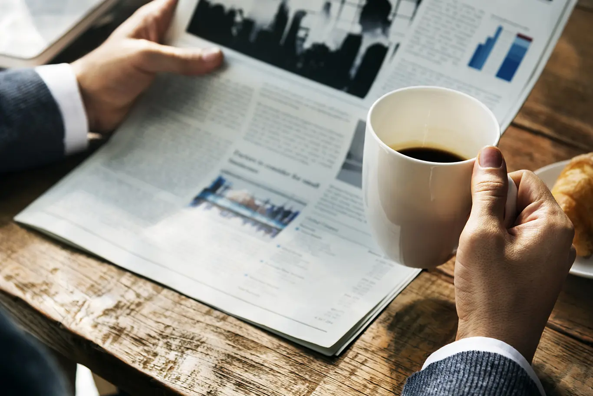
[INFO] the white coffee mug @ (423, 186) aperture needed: 0.094 metres.
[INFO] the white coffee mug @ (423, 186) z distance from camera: 0.462 metres.
